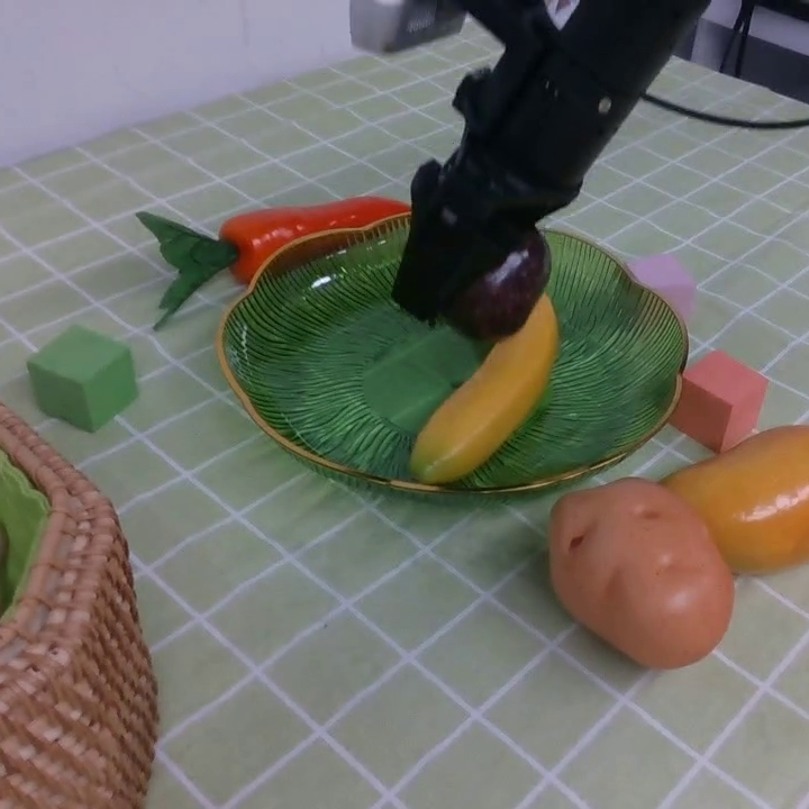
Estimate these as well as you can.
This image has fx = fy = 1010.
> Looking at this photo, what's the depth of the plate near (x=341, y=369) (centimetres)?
Roughly 57.3 centimetres.
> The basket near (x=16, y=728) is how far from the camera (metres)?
Roughly 0.273 metres.
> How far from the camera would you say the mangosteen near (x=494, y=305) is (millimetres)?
Roughly 491 millimetres.
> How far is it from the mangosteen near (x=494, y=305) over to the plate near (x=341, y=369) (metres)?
Roughly 0.124 metres.
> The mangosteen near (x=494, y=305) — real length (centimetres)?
Roughly 5.6 centimetres.
